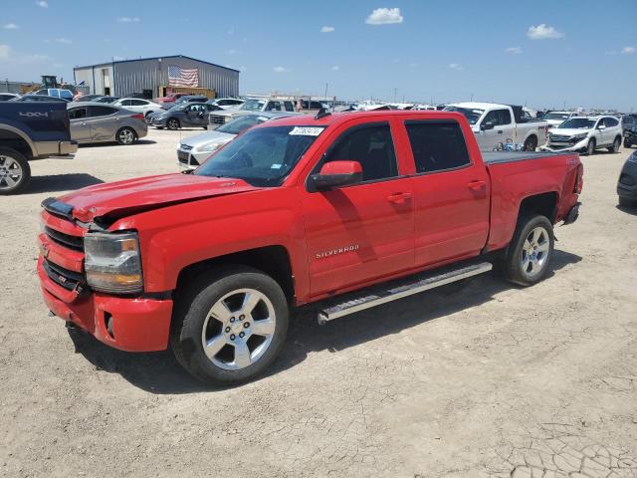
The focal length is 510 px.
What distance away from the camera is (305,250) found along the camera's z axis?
3.62 metres

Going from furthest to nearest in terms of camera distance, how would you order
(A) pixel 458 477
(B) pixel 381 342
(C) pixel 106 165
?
(C) pixel 106 165, (B) pixel 381 342, (A) pixel 458 477

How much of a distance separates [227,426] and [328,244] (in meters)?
1.42

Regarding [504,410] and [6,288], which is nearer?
[504,410]

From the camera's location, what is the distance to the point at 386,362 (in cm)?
385

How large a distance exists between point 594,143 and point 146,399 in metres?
22.9

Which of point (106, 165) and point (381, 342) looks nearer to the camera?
point (381, 342)

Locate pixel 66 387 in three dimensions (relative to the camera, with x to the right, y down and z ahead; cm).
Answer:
(-172, 101, 347)

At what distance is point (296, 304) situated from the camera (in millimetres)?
3770

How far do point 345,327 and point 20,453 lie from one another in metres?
2.57

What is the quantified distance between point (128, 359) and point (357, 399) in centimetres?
178

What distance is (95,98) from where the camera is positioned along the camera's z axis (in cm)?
3538

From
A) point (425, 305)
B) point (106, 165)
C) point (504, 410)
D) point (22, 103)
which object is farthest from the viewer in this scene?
point (106, 165)

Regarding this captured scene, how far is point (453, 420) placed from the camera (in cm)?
314

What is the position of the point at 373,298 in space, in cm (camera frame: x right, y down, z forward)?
(44, 47, 404)

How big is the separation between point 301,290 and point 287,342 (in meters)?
0.71

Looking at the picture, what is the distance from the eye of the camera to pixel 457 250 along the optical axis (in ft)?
15.4

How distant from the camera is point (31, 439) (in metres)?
2.94

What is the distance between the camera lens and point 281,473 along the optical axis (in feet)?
8.83

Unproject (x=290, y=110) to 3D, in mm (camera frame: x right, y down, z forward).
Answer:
(-1264, -5744, 22688)

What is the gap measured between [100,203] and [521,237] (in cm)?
408

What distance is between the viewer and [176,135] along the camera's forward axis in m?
24.0

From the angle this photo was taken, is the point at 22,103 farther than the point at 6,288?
Yes
